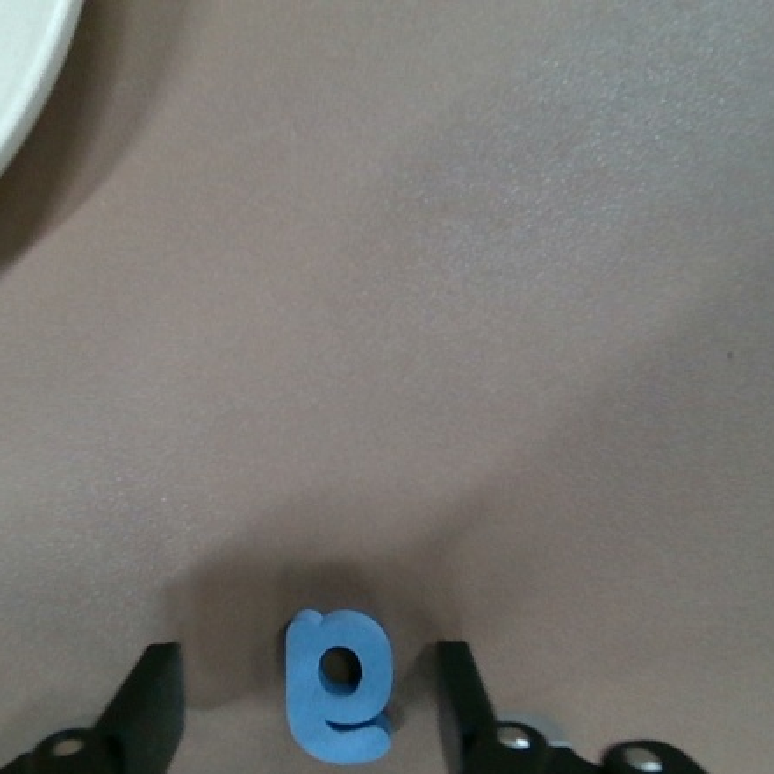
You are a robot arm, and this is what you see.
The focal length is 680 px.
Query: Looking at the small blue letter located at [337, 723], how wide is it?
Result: approx. 2.3cm
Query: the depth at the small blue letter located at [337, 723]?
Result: approx. 15.2cm
